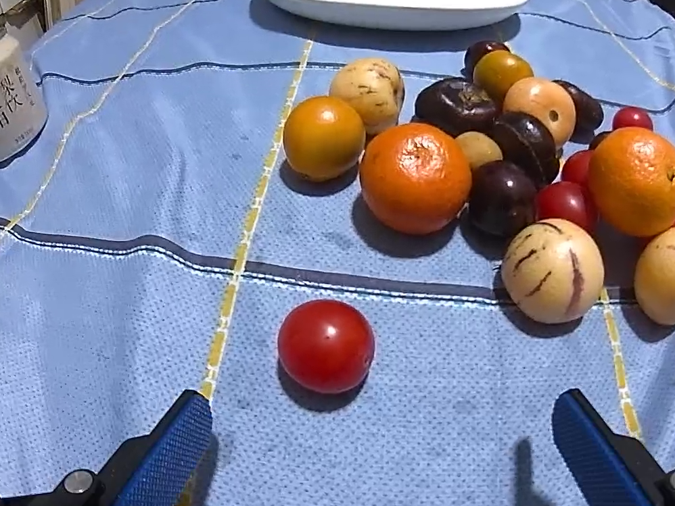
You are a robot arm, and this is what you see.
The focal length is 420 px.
Which would survive longer if the image were gradually cropped from the right: the cherry tomato at (557, 200) or the red tomato at (324, 341)? Return JSON.

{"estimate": "the red tomato"}

Would the cherry tomato at (557, 200) appear on the right or left if this photo were shown mirrored? Return JSON.

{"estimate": "left"}

